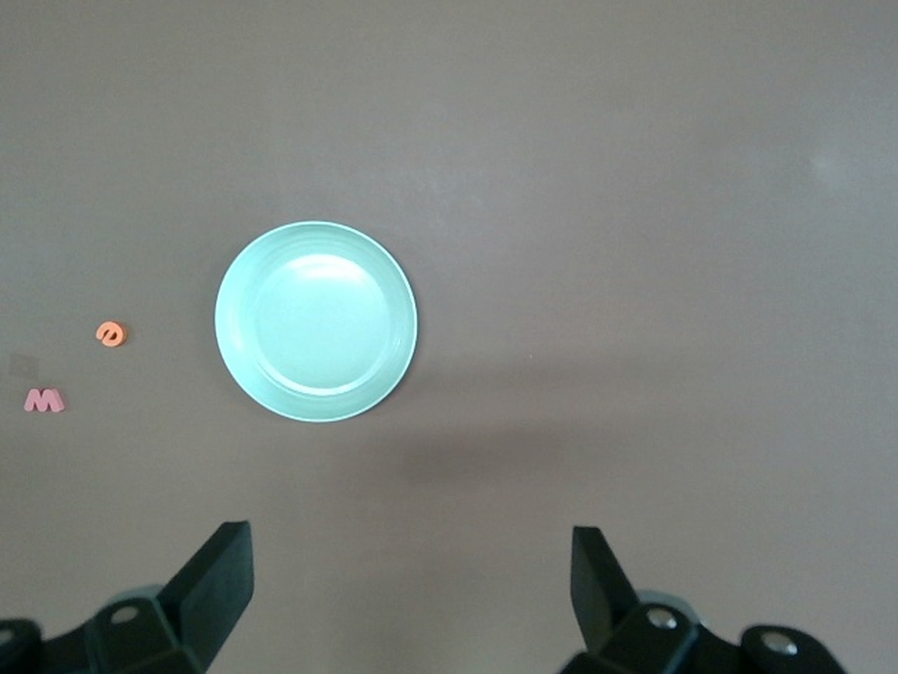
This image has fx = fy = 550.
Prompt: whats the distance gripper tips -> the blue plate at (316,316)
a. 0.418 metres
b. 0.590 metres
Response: a.

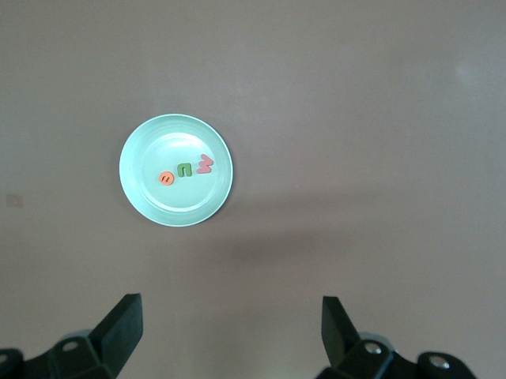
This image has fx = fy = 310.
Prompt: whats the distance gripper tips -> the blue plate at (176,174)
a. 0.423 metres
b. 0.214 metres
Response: a.

